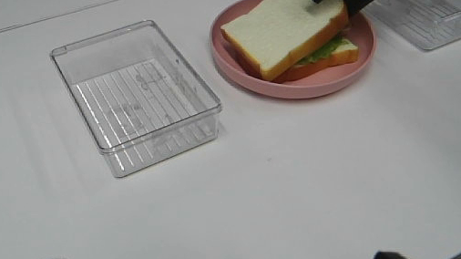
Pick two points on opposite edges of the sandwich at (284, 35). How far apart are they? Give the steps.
True span ≈ 14.6 cm
Edges: (235, 51), (347, 16)
Apparent span = √((347 − 235)² + (51 − 16)²) = 117 px
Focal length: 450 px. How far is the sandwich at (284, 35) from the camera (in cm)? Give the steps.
Depth = focal length × true span / apparent span = 450 × 14.6 / 117 = 56.2 cm
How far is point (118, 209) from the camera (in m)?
0.439
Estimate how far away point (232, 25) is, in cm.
55.7
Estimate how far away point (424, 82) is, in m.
0.553
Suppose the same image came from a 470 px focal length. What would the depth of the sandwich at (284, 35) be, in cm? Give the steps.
Depth = focal length × true span / apparent span = 470 × 14.6 / 117 = 58.6 cm
